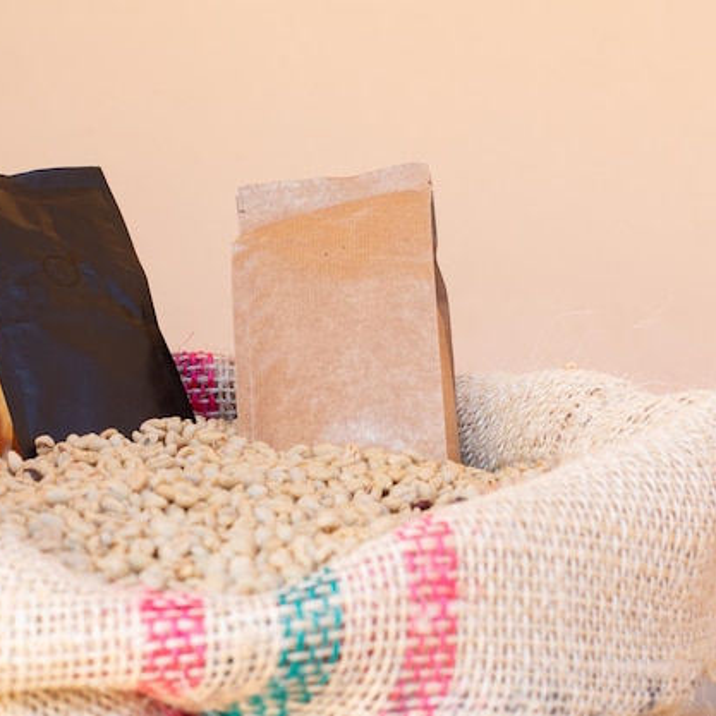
How wide must the gripper open to fit around the kraft paper pouch seen at 344,315?
Options: 5 cm | 11 cm
11 cm

How far off is the black coffee bag seen at 48,308 from whoever took this picture?
Options: 68 cm | 101 cm
101 cm

